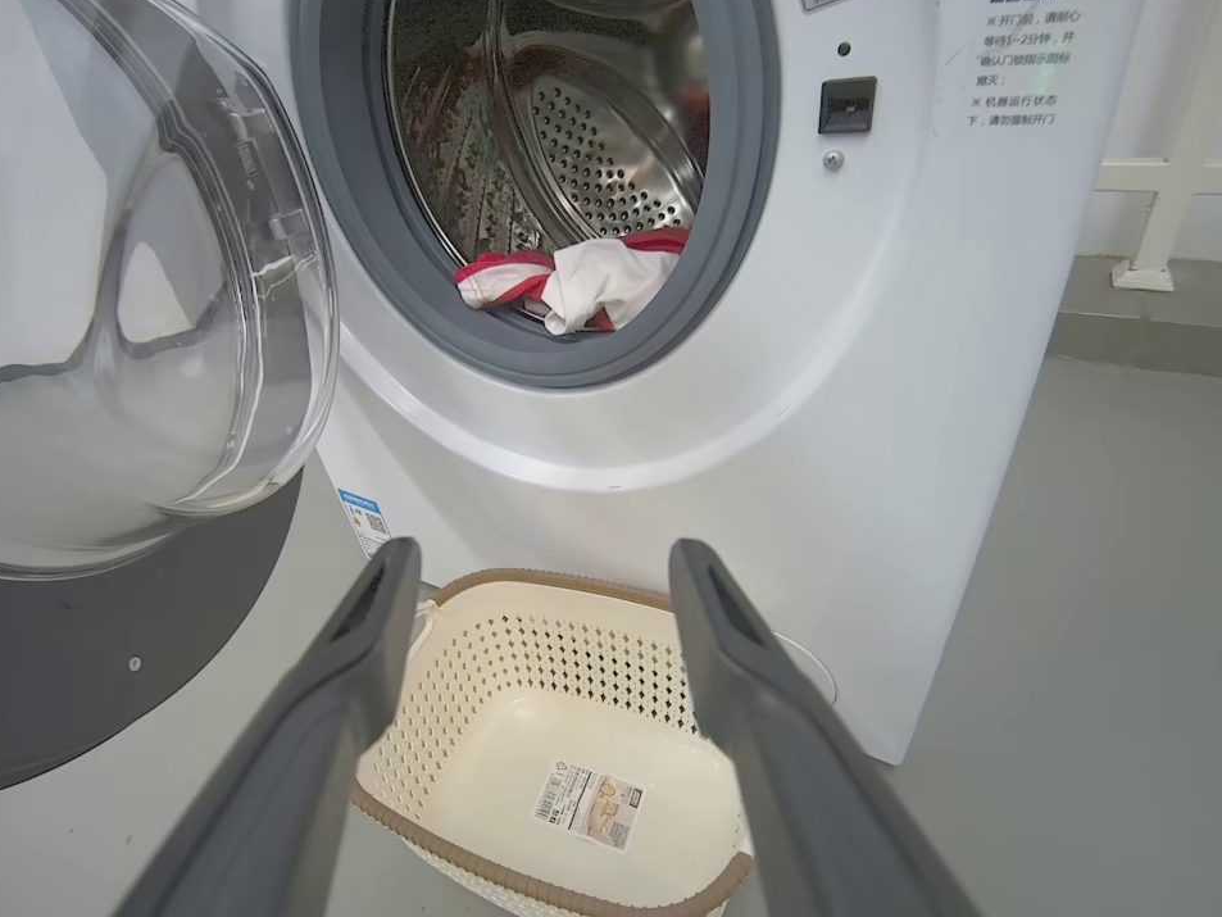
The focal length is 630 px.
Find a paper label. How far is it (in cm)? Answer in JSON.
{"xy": [590, 803], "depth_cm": 53.6}
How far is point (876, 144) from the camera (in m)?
0.270
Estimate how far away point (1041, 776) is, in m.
0.468
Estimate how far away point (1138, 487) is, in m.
0.666
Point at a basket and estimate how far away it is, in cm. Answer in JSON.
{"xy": [544, 777], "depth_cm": 56.5}
